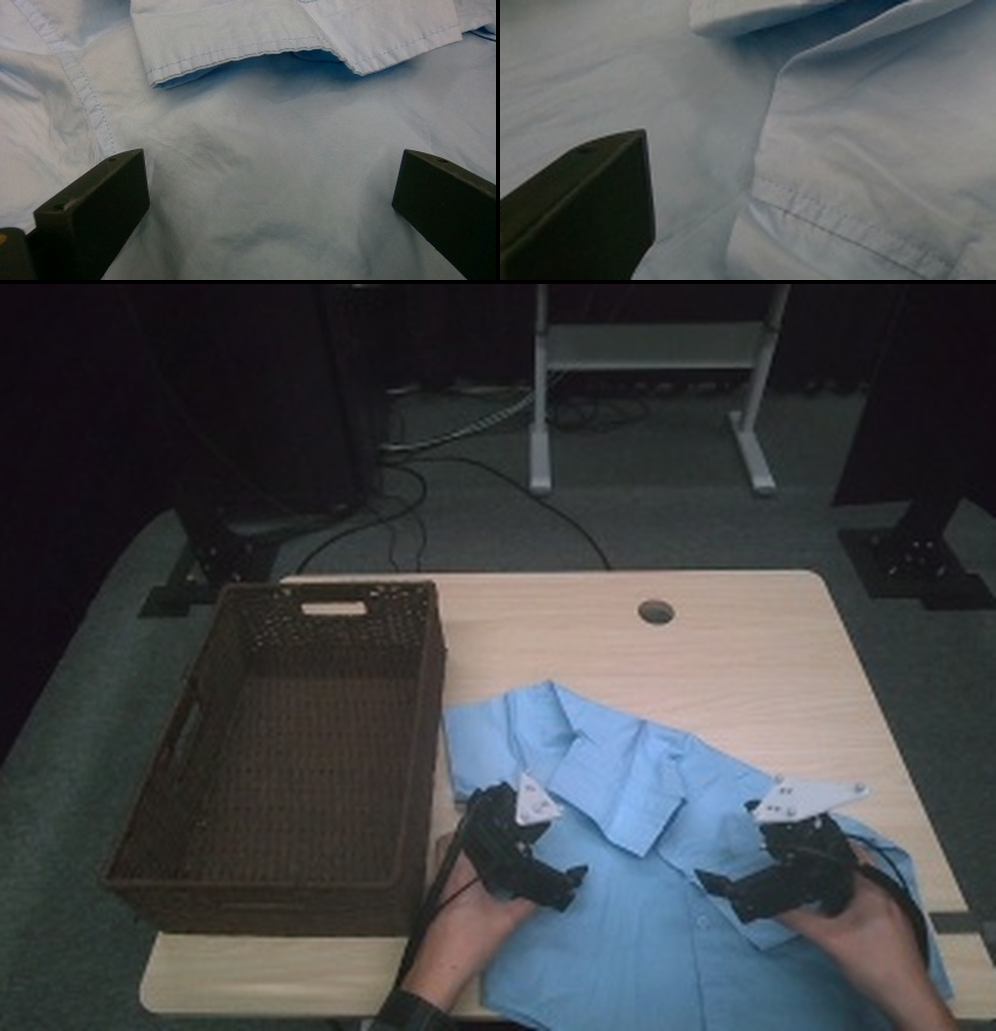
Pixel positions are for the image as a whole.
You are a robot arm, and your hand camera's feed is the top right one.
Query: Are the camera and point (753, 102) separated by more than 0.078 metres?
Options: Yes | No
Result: Yes
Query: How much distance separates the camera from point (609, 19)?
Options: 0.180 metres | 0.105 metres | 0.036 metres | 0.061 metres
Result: 0.180 metres
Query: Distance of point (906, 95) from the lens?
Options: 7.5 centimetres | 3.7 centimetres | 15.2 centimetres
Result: 15.2 centimetres
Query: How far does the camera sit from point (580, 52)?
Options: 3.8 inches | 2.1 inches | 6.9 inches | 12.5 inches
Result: 6.9 inches
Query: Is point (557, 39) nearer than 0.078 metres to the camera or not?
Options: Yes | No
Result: No
